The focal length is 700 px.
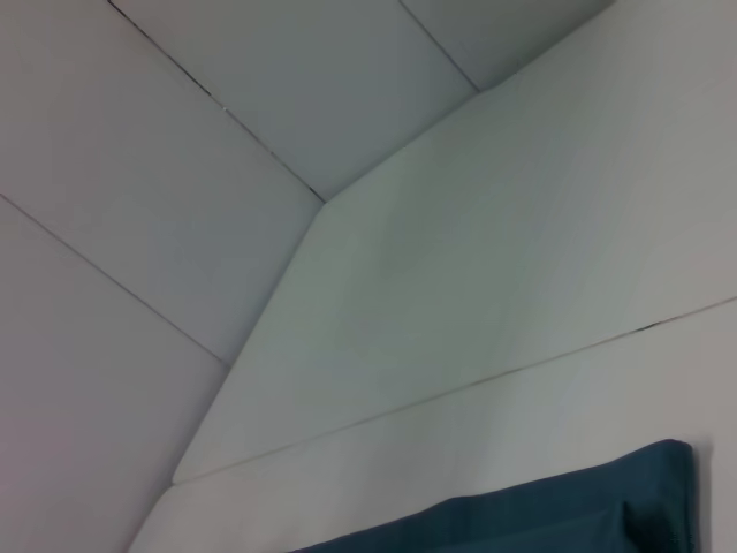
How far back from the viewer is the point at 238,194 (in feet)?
3.752

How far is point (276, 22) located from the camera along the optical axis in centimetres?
104.2

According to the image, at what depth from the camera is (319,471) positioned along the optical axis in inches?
24.88

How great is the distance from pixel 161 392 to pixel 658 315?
0.707 metres

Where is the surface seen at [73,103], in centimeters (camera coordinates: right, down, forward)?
(-42.2, -24.8, 98.6)

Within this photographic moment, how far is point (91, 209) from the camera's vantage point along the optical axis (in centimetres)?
96.0

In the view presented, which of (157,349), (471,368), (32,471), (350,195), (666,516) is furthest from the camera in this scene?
(350,195)

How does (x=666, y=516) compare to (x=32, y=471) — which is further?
(x=32, y=471)

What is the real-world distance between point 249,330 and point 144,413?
21.6cm

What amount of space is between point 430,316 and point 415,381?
0.281ft

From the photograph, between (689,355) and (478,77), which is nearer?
(689,355)

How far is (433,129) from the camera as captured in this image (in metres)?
1.101

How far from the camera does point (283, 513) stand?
630 mm

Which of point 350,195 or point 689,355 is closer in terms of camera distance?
point 689,355

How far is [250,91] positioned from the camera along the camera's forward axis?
1139 millimetres

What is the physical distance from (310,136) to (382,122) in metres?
0.132

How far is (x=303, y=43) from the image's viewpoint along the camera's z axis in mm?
1056

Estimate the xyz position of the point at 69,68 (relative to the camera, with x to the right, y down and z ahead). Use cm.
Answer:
(-43.1, -29.9, 99.6)

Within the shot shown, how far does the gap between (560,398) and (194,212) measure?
0.755 metres

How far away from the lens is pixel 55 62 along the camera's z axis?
985 millimetres

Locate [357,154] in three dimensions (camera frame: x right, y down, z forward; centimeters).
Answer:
(-2.9, -21.3, 118.3)

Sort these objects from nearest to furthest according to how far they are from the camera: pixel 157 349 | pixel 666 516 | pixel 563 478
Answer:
pixel 666 516
pixel 563 478
pixel 157 349

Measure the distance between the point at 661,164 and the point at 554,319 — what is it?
0.157 meters
